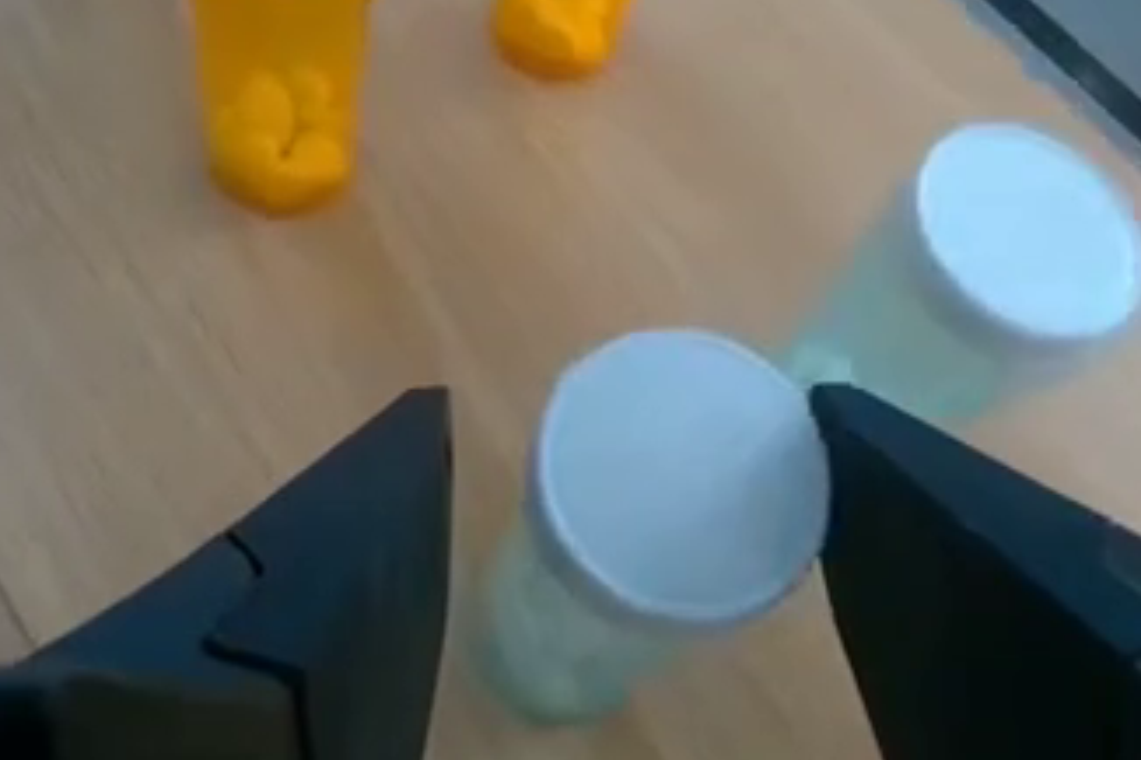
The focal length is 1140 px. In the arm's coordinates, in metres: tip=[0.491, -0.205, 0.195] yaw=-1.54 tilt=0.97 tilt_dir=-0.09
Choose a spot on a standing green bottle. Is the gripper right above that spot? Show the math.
Standing green bottle: pixel (642, 523)
Spot straight below the gripper: (650, 429)
Gap right in the picture ≈ -0.003 m
Gap up in the picture ≈ -0.014 m
Picture right, in the arm's axes = (cos(yaw), sin(yaw)) = (cos(-1.54), sin(-1.54)) = (0.031, -1.000)
Picture up, in the arm's axes = (-sin(yaw), cos(yaw)) = (1.000, 0.031)
Move = gap right × picture right + gap up × picture up = -0.003 × (0.031, -1.000) + (-0.014) × (1.000, 0.031) = (-0.014, 0.003) m
New position = tip + move = (0.491, -0.205) + (-0.014, 0.003) = (0.477, -0.202) m
Distance to move = √((-0.014)² + 0.003²) = 0.014 m
Lined up (within 0.02 m)? 0.014 < 0.02, so yes
